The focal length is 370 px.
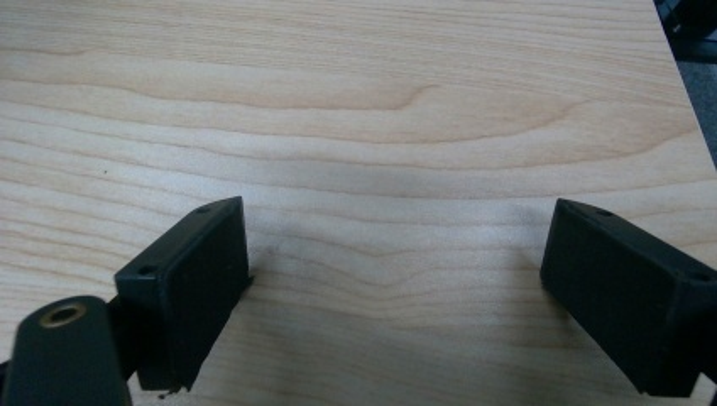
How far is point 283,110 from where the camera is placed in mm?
128

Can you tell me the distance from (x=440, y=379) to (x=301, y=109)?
0.307 ft

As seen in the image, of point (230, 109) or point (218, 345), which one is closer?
point (218, 345)

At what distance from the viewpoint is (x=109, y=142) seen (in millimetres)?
122

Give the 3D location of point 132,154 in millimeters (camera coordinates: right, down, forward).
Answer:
(-74, -16, 120)

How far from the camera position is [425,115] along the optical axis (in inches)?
4.95

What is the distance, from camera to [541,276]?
99mm

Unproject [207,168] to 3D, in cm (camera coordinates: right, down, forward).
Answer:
(-4.8, -1.1, 11.7)

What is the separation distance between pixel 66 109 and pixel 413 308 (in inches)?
5.37

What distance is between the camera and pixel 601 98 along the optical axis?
12.9cm

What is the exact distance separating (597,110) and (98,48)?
18.8 cm

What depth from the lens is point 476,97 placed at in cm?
12.9

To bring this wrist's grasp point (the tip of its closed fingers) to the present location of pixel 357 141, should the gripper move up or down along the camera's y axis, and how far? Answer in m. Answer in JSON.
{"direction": "up", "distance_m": 0.027}

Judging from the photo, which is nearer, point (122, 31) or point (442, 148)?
point (442, 148)

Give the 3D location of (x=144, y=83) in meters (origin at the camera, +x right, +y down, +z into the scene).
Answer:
(-0.079, -0.044, 0.134)

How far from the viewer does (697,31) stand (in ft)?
3.266

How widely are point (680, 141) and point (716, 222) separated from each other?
0.029m

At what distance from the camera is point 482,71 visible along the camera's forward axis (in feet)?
0.443

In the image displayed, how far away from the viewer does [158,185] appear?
114 millimetres

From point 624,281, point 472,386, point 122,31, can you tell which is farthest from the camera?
point 122,31

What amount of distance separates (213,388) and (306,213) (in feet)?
0.165

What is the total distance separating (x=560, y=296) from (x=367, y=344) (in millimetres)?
49

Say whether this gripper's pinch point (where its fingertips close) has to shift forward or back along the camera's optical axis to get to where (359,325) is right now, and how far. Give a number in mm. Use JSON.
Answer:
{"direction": "back", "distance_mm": 18}

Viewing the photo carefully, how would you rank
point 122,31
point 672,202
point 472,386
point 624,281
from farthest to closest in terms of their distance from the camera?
1. point 122,31
2. point 672,202
3. point 472,386
4. point 624,281

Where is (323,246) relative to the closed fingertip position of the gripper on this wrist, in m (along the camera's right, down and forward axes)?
(-0.018, 0.006, -0.008)

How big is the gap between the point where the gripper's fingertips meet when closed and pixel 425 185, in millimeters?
17

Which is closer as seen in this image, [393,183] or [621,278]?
[621,278]
